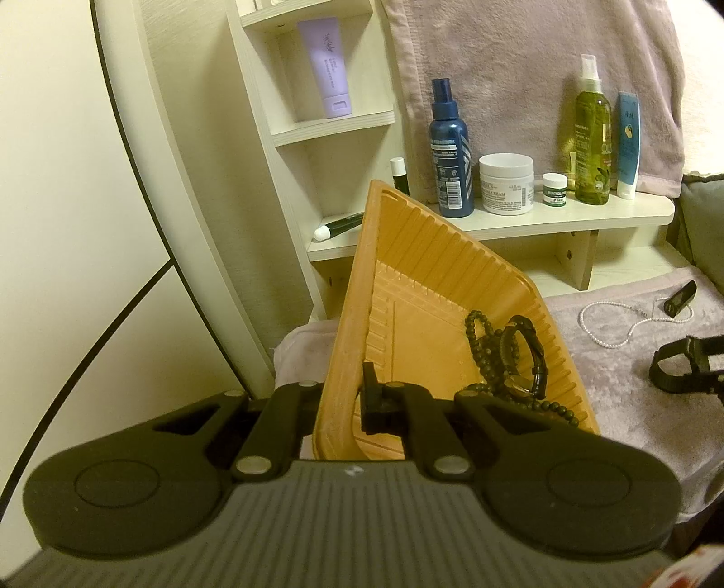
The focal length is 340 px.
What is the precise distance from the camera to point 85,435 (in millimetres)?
236

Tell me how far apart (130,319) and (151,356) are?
0.192ft

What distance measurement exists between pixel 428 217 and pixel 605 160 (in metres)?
0.235

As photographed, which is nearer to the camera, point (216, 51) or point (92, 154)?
point (92, 154)

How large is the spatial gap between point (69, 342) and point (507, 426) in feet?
1.214

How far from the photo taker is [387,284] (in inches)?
11.35

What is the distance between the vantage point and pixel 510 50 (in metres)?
0.272

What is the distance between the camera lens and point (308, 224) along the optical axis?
0.367 m

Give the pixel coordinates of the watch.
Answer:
[668, 368]

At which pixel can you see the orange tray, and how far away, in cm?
(415, 289), 30.8 cm

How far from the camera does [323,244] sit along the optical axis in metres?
0.358

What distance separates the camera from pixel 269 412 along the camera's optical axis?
3.24 inches

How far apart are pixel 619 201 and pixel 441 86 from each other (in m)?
0.267

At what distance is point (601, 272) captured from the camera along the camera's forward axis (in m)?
0.367

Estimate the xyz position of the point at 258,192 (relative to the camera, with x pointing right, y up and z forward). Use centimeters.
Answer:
(-12.9, 12.6, 42.6)

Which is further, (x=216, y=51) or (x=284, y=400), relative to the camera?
(x=216, y=51)

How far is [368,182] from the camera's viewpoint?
15.70 inches

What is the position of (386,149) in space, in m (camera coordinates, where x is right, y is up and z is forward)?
(0.038, 0.162, 0.372)

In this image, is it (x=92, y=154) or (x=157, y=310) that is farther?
(x=157, y=310)
